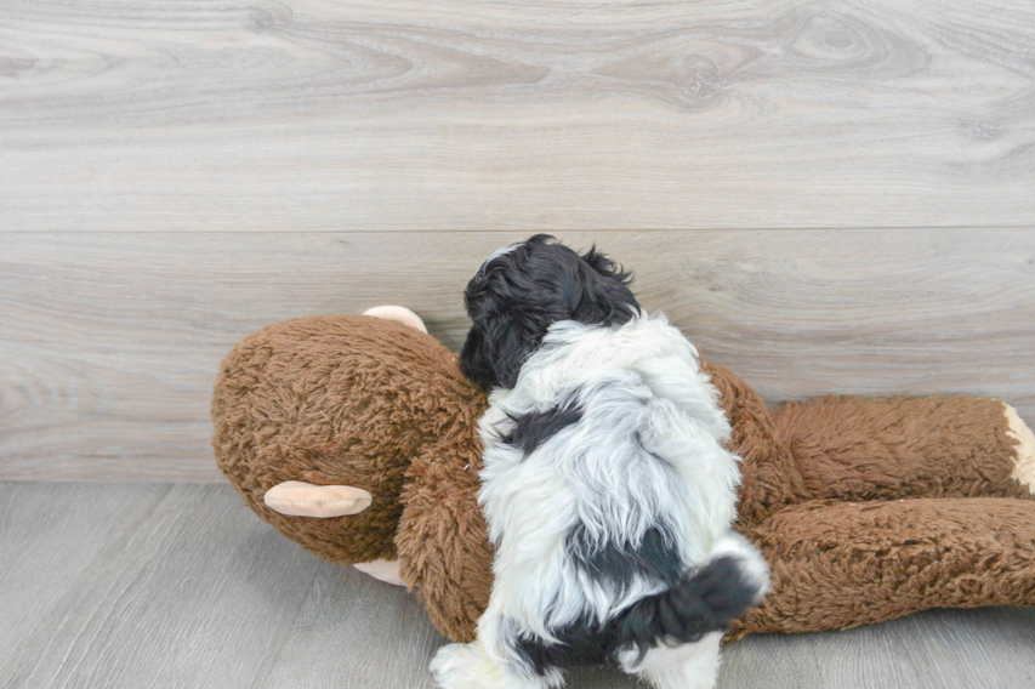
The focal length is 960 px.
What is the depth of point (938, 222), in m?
0.768
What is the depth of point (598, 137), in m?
0.743
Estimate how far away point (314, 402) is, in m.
0.663
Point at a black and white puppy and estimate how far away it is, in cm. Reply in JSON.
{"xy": [595, 490], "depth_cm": 58.8}
